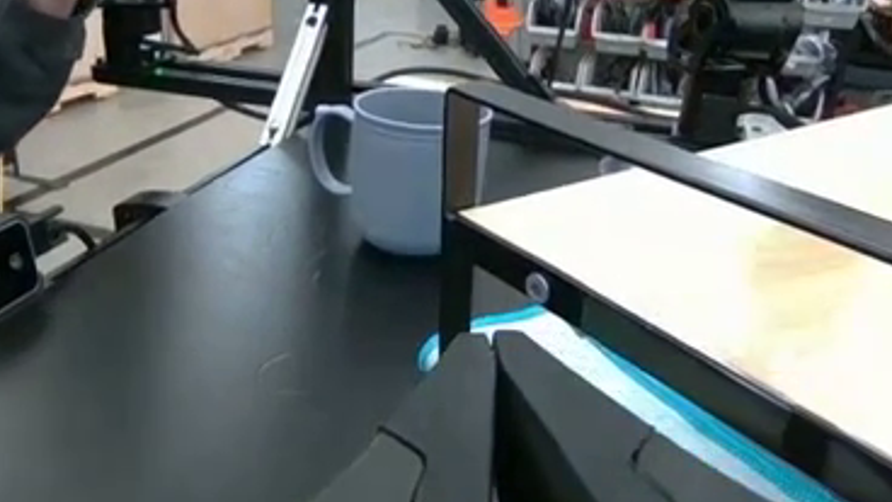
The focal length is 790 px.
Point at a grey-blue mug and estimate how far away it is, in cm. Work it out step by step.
Position in the image: (398, 212)
Edge pixels: (373, 244), (379, 89)
Size in pixels = √((379 − 373)² + (244 − 89)²) = 155 px
Physical size ≈ 10.2 cm
Distance from the camera = focal length × physical size / size in pixels = 790 × 10.2 / 155 = 52.0 cm
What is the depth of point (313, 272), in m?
0.475
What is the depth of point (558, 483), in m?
0.068
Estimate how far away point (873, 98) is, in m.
2.330
